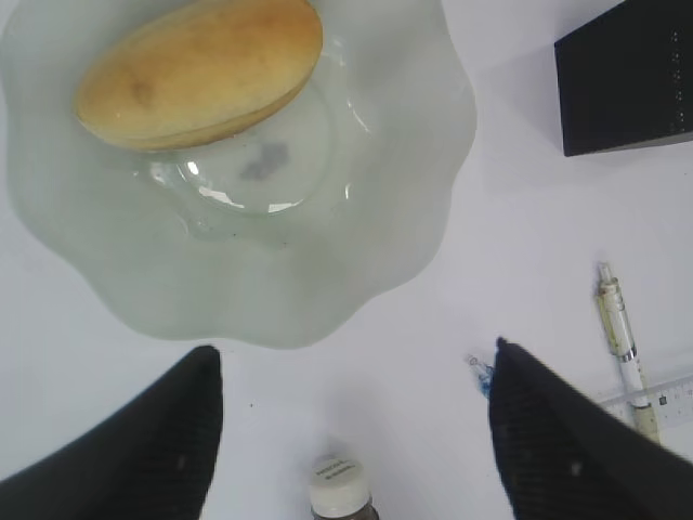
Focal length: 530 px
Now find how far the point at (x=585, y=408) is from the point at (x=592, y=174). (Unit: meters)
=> 0.283
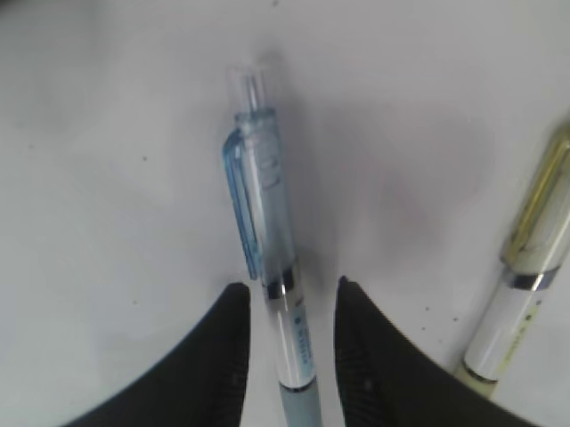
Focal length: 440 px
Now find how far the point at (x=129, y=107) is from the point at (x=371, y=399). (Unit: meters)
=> 0.089
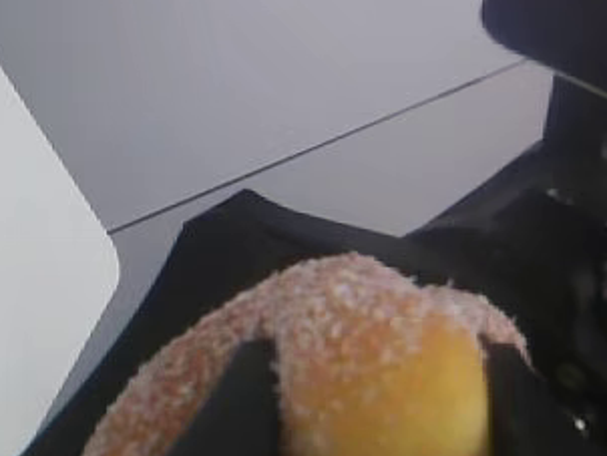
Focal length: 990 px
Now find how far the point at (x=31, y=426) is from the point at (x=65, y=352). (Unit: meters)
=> 0.065
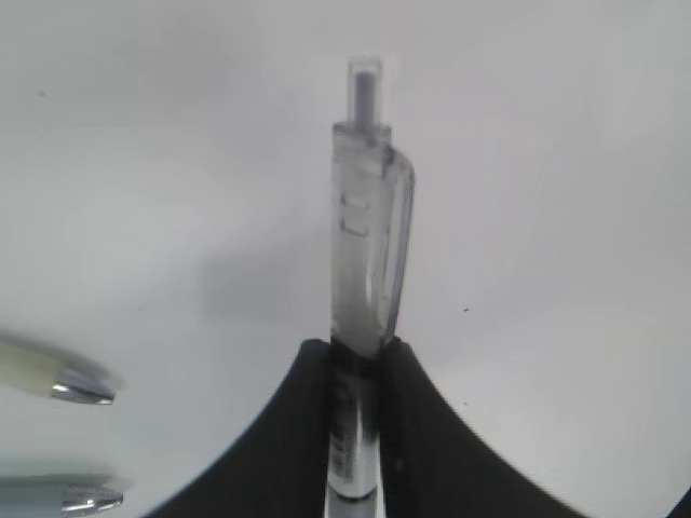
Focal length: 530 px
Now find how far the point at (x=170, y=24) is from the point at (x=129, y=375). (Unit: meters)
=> 0.107
